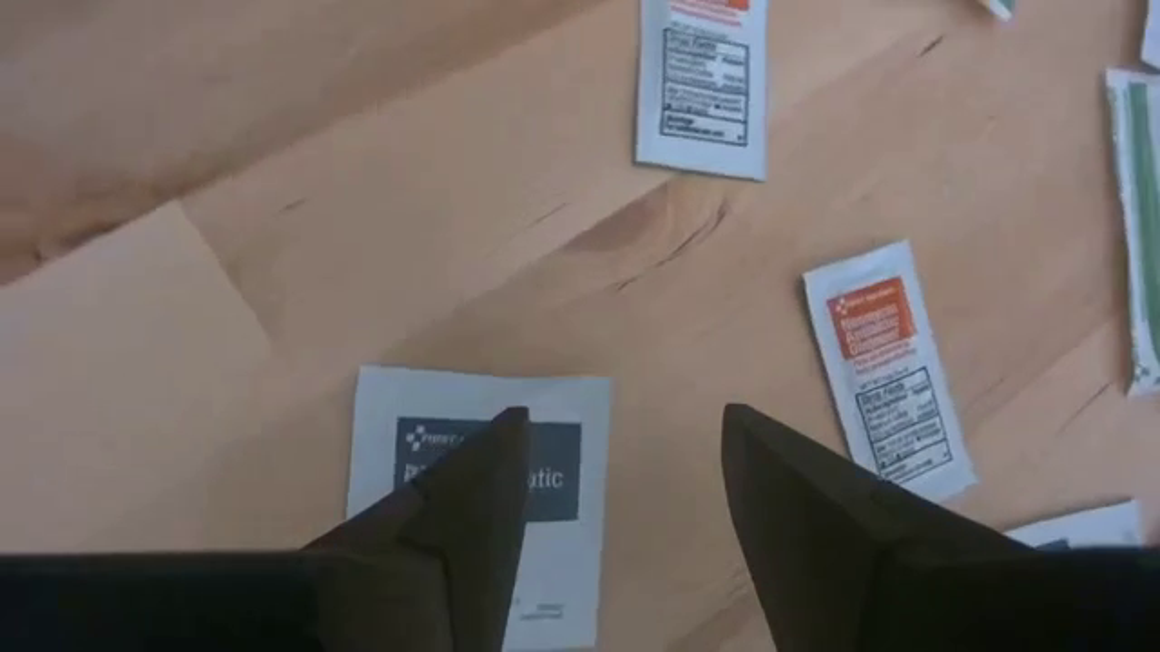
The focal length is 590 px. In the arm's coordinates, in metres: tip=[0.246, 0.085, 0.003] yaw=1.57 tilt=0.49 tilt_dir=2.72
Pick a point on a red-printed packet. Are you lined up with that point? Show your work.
Red-printed packet: pixel (890, 370)
Spot straight below the gripper: (612, 423)
Gap right in the picture ≈ 0.068 m
Gap up in the picture ≈ 0.011 m
Picture right, in the arm's axes = (cos(yaw), sin(yaw)) = (cos(1.57), sin(1.57)) = (0.001, 1.000)
Picture up, in the arm's axes = (-sin(yaw), cos(yaw)) = (-1.000, 0.001)
Move = gap right × picture right + gap up × picture up = 0.068 × (0.001, 1.000) + 0.011 × (-1.000, 0.001) = (-0.011, 0.068) m
New position = tip + move = (0.246, 0.085) + (-0.011, 0.068) = (0.235, 0.153) m
Distance to move = √((-0.011)² + 0.068²) = 0.069 m
Lined up (within 0.02 m)? 0.069 ≥ 0.02, so no
